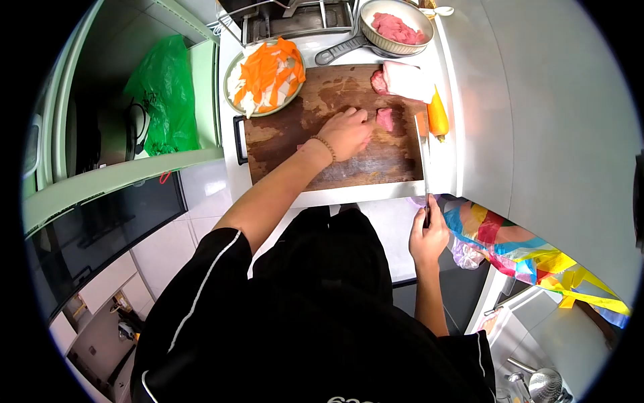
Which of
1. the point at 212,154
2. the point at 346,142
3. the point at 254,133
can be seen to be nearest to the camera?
the point at 346,142

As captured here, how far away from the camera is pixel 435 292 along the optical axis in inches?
14.22

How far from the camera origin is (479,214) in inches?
17.13

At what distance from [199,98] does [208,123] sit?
0.088 m

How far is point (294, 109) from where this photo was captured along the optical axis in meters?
0.432

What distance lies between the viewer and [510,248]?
0.287 meters

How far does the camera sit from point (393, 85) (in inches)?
15.08

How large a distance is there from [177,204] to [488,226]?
1800mm

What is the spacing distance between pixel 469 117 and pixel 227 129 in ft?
2.068

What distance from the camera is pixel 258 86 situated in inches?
14.39

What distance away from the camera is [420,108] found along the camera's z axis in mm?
440

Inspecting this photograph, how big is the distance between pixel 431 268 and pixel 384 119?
339mm

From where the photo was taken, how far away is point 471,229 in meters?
0.433

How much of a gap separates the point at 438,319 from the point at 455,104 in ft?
1.679

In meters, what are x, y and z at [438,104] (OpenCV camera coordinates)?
(0.248, -0.238, 0.422)

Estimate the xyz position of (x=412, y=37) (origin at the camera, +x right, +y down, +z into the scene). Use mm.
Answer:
(168, -362, 328)

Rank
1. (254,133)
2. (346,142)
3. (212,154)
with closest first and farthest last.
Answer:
1. (346,142)
2. (254,133)
3. (212,154)

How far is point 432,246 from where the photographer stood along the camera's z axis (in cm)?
36.8

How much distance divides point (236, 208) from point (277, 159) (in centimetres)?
21.3

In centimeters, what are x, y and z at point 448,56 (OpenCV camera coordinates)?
(29.1, -37.6, 38.2)

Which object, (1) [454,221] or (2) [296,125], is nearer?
(2) [296,125]

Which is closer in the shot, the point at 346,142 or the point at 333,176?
the point at 346,142
